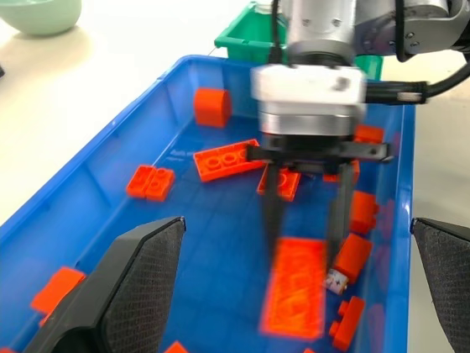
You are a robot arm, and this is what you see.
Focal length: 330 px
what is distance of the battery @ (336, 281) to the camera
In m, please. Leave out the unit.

0.22

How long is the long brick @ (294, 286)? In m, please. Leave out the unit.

0.07

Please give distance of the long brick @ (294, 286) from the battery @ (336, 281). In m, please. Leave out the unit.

0.03

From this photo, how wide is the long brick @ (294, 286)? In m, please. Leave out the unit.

0.04

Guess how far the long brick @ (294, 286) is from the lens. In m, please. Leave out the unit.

0.22

